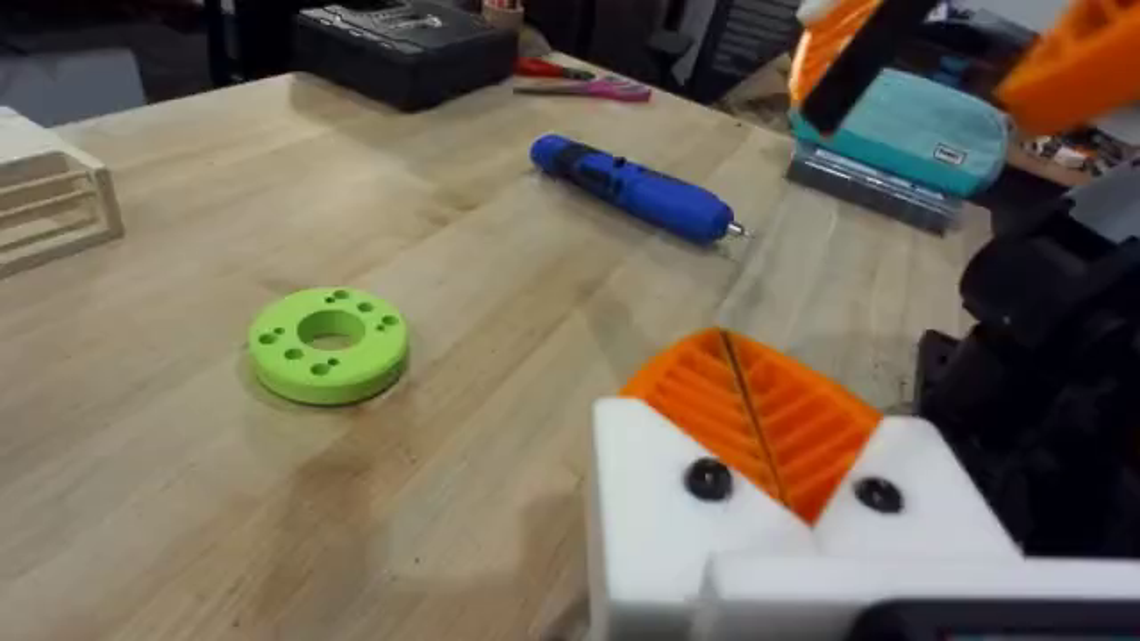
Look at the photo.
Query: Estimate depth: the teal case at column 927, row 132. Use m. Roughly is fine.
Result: 0.74 m
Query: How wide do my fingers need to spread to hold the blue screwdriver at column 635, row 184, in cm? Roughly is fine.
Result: 5 cm
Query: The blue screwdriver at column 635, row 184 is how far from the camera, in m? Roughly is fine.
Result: 0.59 m
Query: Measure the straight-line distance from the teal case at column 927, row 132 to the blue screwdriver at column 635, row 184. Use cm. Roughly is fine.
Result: 39 cm
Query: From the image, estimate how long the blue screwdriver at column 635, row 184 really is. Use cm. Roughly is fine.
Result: 22 cm
